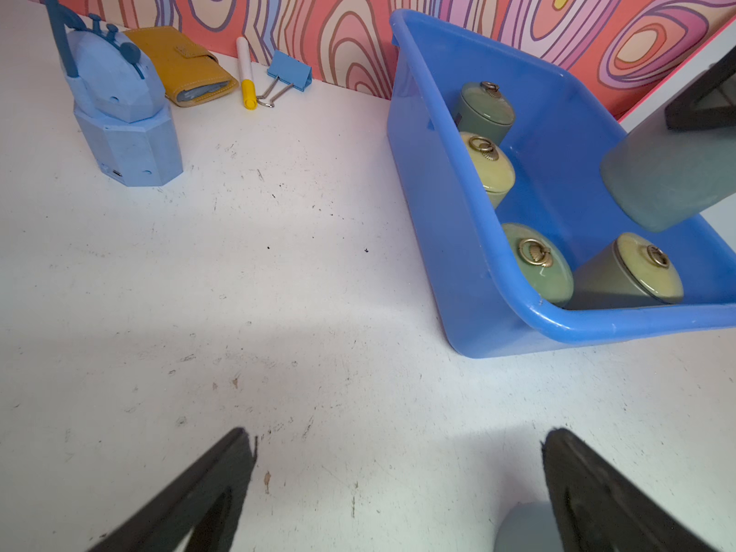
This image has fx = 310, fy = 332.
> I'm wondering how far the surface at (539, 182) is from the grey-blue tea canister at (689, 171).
About 11.2 inches apart.
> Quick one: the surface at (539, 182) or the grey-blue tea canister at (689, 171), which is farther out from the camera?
Farther: the surface at (539, 182)
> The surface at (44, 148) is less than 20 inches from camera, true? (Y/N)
Y
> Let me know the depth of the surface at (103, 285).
Estimated at 9.3 inches.
